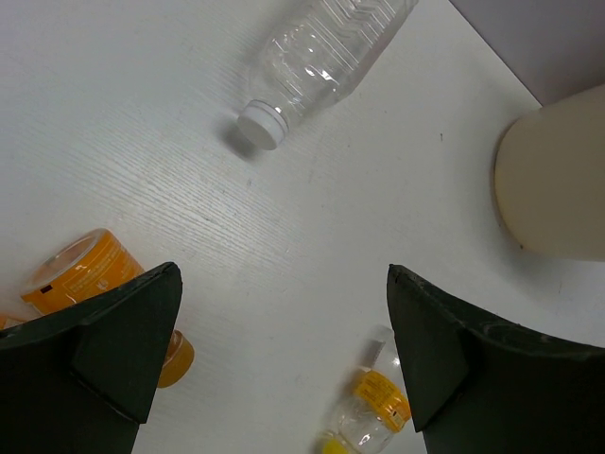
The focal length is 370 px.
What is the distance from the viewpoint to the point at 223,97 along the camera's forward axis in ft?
1.09

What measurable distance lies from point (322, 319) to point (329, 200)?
11.9 cm

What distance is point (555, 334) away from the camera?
1.782 feet

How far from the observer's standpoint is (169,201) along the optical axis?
12.09 inches

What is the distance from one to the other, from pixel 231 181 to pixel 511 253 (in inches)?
15.81

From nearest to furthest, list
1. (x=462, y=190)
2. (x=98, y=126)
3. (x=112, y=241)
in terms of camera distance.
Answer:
(x=112, y=241) < (x=98, y=126) < (x=462, y=190)

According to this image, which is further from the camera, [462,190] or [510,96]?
[510,96]

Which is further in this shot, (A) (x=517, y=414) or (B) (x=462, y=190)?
(B) (x=462, y=190)

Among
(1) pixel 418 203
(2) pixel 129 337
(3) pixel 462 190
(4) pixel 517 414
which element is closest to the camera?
(4) pixel 517 414

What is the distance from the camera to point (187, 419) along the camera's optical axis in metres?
0.30

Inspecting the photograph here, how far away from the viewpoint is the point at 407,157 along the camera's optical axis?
0.43 meters

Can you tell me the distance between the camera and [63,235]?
0.893ft

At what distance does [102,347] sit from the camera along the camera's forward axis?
92 mm

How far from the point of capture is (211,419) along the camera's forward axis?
0.31 metres

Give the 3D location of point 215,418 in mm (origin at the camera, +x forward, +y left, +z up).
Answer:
(316, 69, -161)

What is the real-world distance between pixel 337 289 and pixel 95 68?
28.6cm

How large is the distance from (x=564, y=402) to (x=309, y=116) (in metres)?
0.35

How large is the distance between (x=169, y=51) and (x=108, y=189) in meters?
0.13

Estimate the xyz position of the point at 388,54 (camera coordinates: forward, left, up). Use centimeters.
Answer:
(42.1, -10.7, 20.1)

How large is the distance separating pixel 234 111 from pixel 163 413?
264 millimetres

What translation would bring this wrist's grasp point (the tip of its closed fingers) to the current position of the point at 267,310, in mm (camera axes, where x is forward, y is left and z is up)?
(192, 20, -57)

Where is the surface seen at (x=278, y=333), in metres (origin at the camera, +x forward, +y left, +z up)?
(0.345, 0.016, -0.096)

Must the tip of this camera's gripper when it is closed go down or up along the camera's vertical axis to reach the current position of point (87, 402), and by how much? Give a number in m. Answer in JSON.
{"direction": "down", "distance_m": 0.023}

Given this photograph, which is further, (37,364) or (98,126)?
(98,126)

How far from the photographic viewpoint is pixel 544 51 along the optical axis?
0.48 m

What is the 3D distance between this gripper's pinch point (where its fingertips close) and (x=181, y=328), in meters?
0.19

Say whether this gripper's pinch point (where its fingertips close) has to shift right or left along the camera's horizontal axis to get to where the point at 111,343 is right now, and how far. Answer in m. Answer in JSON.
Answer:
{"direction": "left", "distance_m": 0.042}
